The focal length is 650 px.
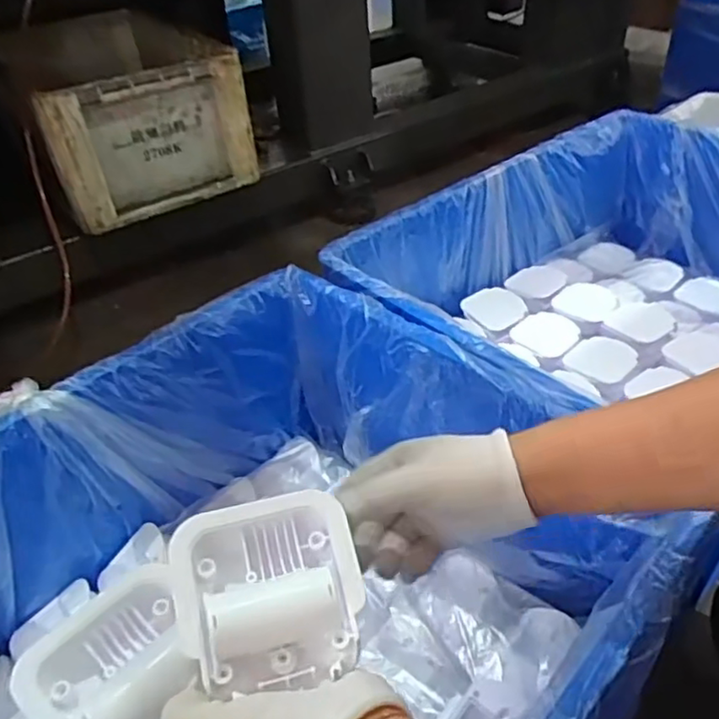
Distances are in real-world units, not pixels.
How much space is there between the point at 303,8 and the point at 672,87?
104.5cm

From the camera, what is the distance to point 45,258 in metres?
1.189

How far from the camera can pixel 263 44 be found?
1.987 meters

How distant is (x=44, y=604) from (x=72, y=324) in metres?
0.741

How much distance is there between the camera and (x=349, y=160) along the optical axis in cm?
154.2

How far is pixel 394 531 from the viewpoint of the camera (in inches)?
16.72

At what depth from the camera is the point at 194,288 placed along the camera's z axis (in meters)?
1.436

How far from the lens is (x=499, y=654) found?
0.632 metres

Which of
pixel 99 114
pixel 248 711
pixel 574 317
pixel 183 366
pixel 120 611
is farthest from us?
pixel 99 114

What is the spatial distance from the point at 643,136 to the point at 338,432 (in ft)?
2.436

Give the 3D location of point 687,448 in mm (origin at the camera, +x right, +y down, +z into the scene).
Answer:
(190, 52, 365)

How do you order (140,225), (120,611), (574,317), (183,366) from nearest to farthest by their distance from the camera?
(120,611)
(183,366)
(574,317)
(140,225)

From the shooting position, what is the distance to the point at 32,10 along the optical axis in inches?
45.19

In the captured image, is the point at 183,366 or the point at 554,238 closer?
the point at 183,366

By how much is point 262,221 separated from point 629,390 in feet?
2.998

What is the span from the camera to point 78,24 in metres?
1.318

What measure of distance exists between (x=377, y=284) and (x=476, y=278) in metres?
0.332

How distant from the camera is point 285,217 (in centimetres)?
148.8

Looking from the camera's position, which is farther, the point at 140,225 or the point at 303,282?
the point at 140,225

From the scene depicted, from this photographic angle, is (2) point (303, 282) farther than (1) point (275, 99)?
No

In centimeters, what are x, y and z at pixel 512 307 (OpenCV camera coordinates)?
(23.8, -8.1, 99.8)

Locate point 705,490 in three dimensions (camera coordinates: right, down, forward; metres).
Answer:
(0.204, 0.077, 0.371)

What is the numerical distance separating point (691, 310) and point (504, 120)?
107.1 cm
